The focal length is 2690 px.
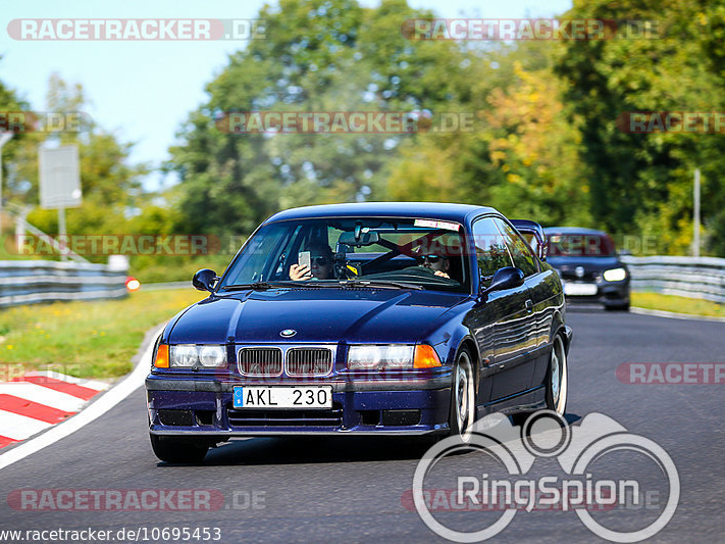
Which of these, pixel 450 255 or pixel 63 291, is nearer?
pixel 450 255

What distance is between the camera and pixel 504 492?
13044 mm

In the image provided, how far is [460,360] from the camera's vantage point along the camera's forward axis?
1532cm

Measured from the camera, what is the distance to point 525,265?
764 inches

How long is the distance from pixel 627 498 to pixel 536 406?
18.9 feet

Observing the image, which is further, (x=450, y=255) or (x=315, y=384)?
(x=450, y=255)

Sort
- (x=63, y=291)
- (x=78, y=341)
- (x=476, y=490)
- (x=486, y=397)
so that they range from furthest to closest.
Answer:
(x=63, y=291) > (x=78, y=341) > (x=486, y=397) > (x=476, y=490)

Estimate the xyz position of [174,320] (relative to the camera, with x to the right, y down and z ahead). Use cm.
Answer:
(-111, 29, 1586)

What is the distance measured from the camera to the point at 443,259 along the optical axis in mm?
17098

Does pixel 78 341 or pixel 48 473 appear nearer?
pixel 48 473

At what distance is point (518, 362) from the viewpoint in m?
17.5

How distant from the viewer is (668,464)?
14801 mm

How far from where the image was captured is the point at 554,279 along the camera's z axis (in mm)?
20604

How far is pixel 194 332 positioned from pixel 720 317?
33.1 m

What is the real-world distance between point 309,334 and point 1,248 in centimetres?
6415

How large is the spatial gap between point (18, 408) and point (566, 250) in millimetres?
31904

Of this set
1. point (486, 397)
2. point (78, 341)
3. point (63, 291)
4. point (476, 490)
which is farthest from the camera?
point (63, 291)

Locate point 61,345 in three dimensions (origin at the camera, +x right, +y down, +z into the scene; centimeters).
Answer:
(-352, 86, 3149)

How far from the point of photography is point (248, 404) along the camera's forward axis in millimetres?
14691

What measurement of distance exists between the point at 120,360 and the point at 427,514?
16.8 meters

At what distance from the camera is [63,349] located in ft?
101

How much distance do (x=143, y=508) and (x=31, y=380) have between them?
1160 cm

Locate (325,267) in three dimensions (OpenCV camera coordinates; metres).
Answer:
(-0.24, -0.03, 17.28)
